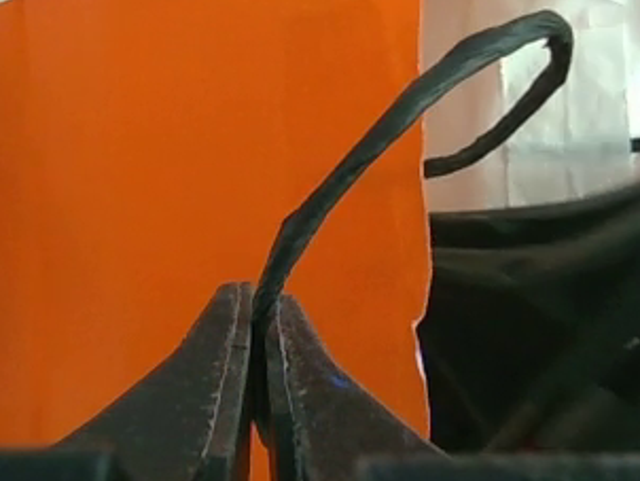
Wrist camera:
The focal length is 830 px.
Query: What's the camera depth reading for the spot at column 547, row 418?
Result: 20.2 centimeters
Query: Which object lies further away from the lens, the spot at column 11, row 291 or the spot at column 416, row 217?
Result: the spot at column 11, row 291
Query: Please report the distance between the lens and the spot at column 429, row 352.
Result: 22.6 centimeters
Query: How far back from the lens is the spot at column 380, row 242?
Result: 19.3 centimeters
Query: Which one is more distant from the lens: the spot at column 374, row 13 or the spot at column 168, row 157?
Result: the spot at column 168, row 157
